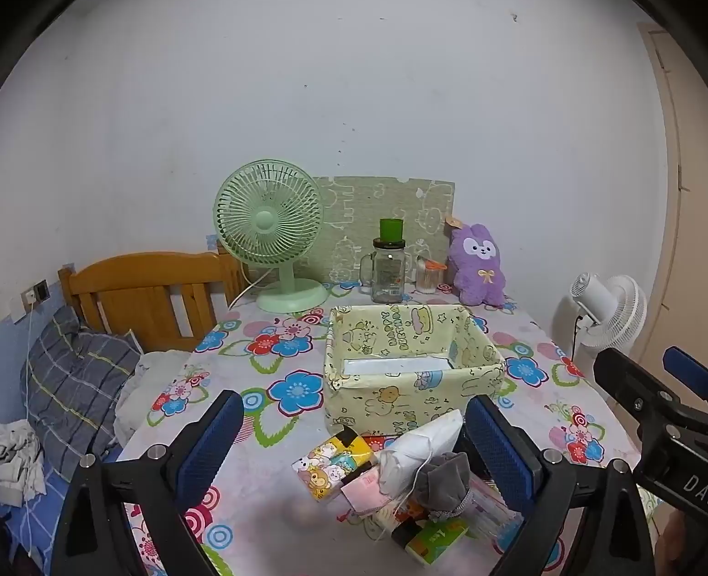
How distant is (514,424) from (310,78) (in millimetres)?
829

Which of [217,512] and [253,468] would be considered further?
[253,468]

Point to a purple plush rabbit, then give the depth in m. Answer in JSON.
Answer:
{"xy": [479, 266], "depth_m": 0.620}

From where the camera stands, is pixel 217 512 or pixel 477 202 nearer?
pixel 217 512

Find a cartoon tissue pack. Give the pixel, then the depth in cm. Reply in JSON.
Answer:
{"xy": [335, 461], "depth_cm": 22.5}

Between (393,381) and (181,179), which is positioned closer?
(393,381)

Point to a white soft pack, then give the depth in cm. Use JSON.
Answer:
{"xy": [419, 447], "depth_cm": 19.3}

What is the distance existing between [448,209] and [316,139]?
1.254 feet

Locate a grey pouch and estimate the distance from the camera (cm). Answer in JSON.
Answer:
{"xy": [441, 479], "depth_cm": 17.2}

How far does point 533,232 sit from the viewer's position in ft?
2.32

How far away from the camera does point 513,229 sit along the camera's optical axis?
710mm

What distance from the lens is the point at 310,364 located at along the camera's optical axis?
0.43 meters

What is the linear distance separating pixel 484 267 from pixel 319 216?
394mm

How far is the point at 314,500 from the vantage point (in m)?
0.21

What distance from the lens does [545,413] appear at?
297mm

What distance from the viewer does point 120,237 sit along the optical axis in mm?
702

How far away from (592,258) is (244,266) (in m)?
1.14

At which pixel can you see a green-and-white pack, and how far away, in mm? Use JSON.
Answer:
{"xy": [435, 540], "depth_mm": 151}

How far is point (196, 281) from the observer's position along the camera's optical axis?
733mm

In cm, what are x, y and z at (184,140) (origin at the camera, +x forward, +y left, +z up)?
(61.3, 47.5, 43.1)

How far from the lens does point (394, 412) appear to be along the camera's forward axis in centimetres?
26.9

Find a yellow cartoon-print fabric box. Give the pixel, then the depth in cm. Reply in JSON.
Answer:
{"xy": [409, 355], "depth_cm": 41.3}

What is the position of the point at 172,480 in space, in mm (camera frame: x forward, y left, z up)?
(50, 49, -50)
